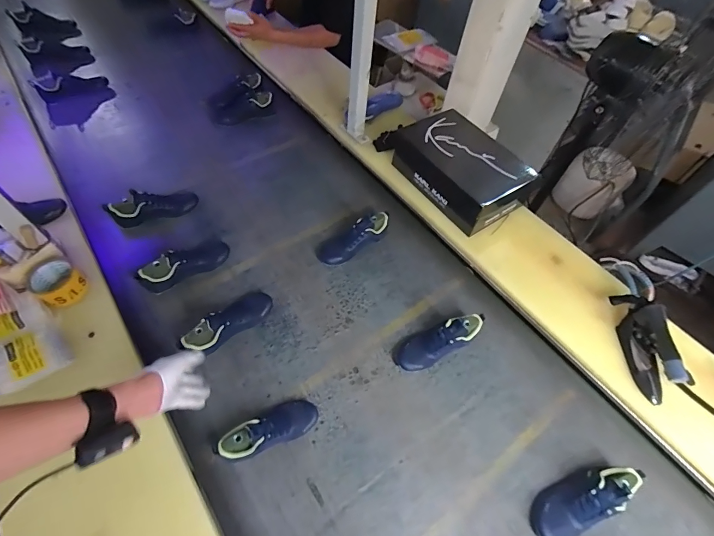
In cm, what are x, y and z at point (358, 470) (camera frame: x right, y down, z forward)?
(0.3, 39.8, 72.2)

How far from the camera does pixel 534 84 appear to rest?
1.779 m

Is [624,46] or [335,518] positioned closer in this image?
[335,518]

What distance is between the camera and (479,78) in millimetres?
1129

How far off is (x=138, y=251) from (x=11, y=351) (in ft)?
1.075

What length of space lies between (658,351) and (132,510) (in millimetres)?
1068

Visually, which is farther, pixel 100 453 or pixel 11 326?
pixel 11 326

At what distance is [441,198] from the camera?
1025 millimetres

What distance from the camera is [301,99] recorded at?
1.349 m

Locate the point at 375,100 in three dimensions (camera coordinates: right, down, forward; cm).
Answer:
(6.2, -56.5, 124.2)

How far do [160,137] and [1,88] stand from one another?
548 millimetres

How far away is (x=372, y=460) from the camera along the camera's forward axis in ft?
2.405

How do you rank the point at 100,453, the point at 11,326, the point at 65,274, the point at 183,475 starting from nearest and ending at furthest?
the point at 100,453, the point at 183,475, the point at 11,326, the point at 65,274

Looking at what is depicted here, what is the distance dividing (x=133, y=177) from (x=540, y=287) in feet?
4.031

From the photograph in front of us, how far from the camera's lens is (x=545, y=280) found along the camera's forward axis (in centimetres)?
93.7

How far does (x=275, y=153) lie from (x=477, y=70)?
684mm

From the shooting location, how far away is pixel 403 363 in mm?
822

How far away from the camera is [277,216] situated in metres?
1.107

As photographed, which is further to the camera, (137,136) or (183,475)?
(137,136)

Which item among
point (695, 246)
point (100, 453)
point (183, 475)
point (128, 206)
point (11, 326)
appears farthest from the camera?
point (695, 246)

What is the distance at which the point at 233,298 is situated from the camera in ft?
3.024

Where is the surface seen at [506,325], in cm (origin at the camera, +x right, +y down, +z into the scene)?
(36.6, 14.0, 90.0)

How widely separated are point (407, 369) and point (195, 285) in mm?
553
